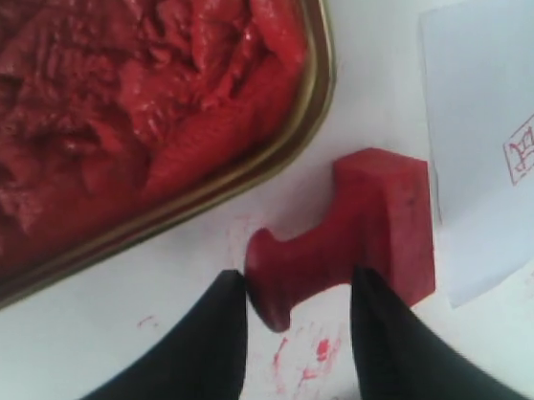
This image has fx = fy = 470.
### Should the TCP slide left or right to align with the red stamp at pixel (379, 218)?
Right

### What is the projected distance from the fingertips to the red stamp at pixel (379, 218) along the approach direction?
0.009 metres

